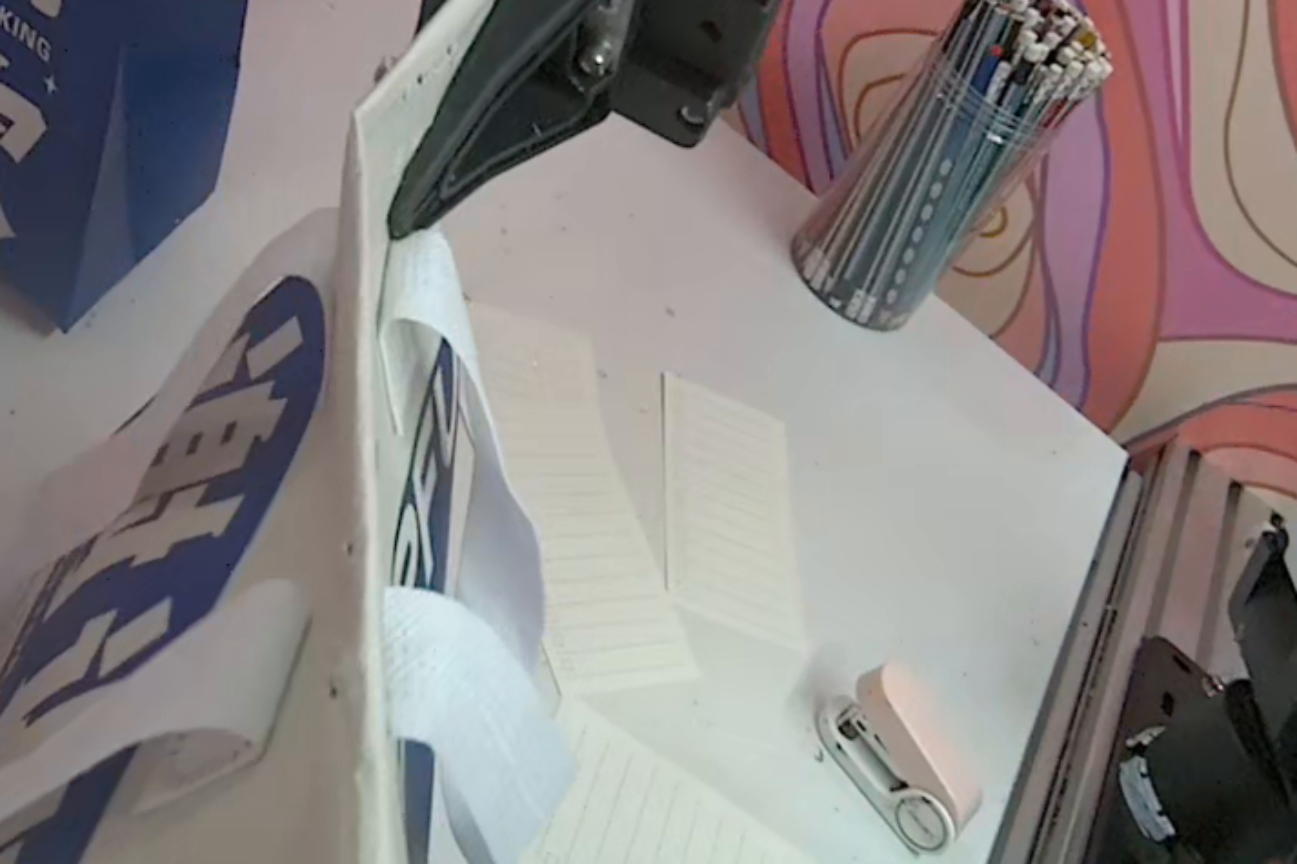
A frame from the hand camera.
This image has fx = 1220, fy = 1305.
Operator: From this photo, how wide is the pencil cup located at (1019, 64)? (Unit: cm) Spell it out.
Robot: eight centimetres
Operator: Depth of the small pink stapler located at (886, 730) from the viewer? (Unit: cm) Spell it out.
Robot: forty-nine centimetres
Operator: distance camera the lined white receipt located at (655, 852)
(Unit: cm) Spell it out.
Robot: forty-four centimetres
